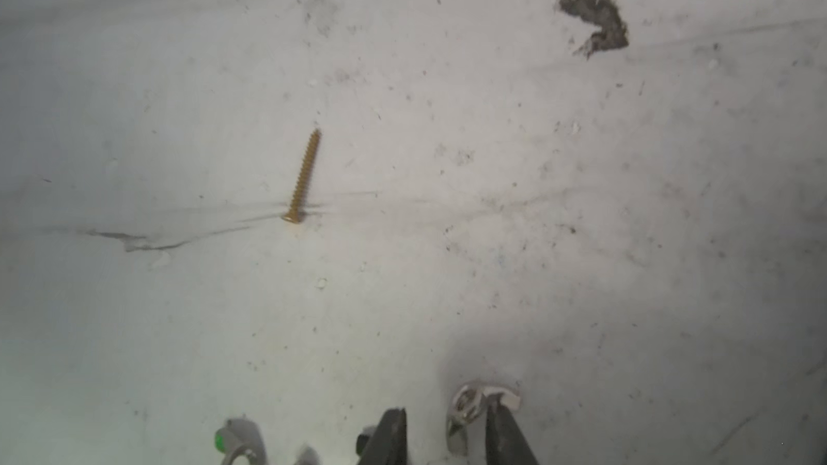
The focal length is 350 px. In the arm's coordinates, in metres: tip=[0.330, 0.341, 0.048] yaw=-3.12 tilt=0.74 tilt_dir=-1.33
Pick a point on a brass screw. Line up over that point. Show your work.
Brass screw: pixel (295, 213)
Spot straight below the gripper: (453, 403)
Error right in the image ≈ -0.063 m
Error up in the image ≈ 0.065 m
Image right, in the arm's axes = (cos(yaw), sin(yaw)) = (cos(-3.12), sin(-3.12)) = (-1.000, -0.022)
Image up, in the arm's axes = (-sin(yaw), cos(yaw)) = (0.022, -1.000)
Move = error right × image right + error up × image up = -0.063 × (-1.000, -0.022) + 0.065 × (0.022, -1.000) = (0.064, -0.064) m
Target = tip + move = (0.330, 0.341) + (0.064, -0.064) = (0.394, 0.277) m
Length of the move = √(0.064² + (-0.064)²) = 0.091 m
Already lined up (within 0.02 m)? 0.091 ≥ 0.02, so no
